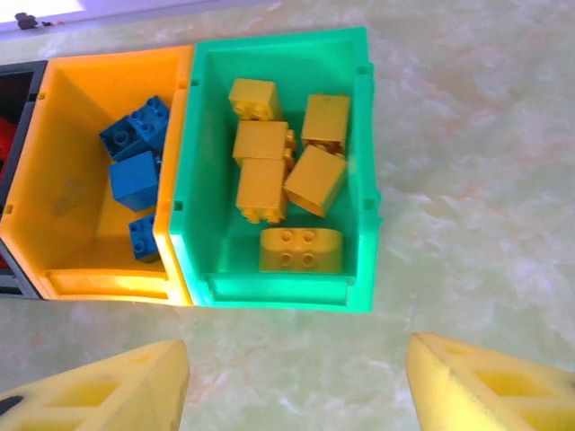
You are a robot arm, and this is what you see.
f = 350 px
### Suppose someone nudged the blue brick at [148, 120] farther from the gripper. In the camera's view, would it shift left or right?
left

### Is the statement 'the blue brick at [148, 120] is to the left of the gripper, as the camera sees it' false or true?
true

